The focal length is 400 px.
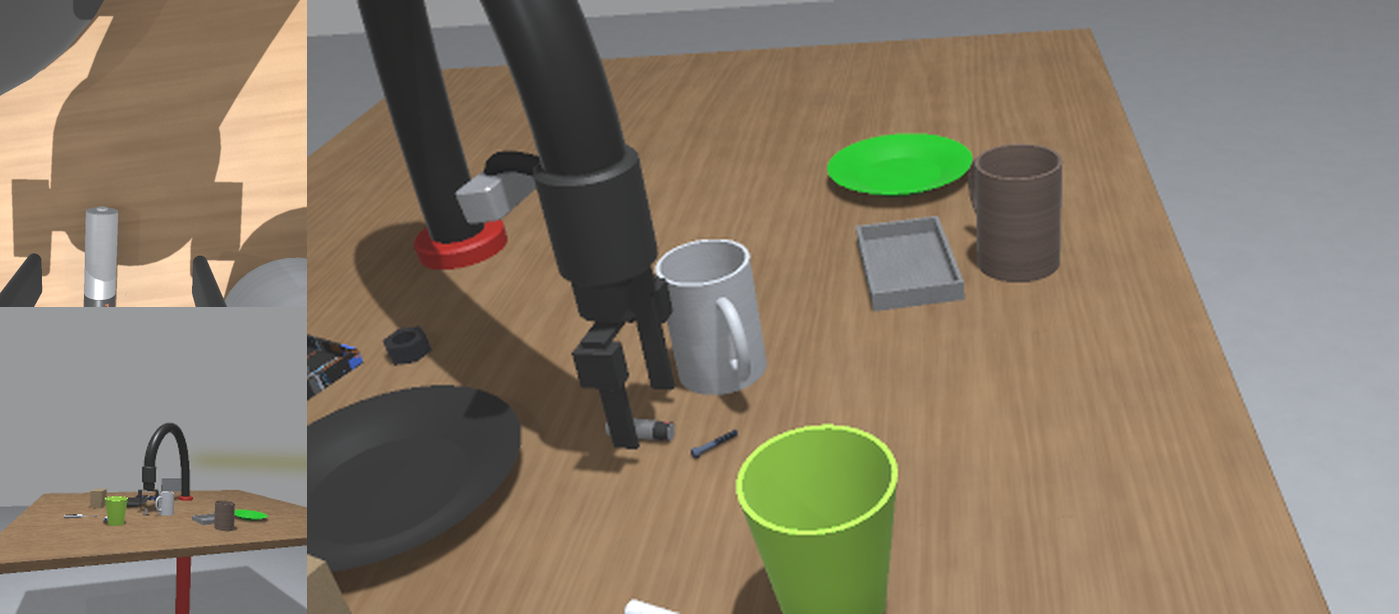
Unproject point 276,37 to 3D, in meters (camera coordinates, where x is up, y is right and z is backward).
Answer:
(0.050, 0.053, -0.177)

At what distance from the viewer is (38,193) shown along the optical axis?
0.182 metres

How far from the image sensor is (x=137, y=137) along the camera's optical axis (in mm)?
180

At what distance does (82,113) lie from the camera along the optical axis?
17.8 cm

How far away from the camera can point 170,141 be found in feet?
0.592

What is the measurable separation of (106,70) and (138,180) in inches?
2.00

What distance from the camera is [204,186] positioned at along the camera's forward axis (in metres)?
0.183

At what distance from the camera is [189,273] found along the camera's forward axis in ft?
0.614

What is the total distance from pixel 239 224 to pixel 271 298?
36mm

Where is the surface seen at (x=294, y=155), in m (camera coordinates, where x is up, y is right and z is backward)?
(-0.001, 0.063, -0.182)

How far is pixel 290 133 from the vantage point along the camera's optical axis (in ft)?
0.595

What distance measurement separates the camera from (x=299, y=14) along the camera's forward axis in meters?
0.176

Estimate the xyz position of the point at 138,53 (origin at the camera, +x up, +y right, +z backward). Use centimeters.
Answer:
(4.3, -0.7, -17.6)

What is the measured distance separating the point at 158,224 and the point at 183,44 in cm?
8.1

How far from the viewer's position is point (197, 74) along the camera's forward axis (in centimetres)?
17.8
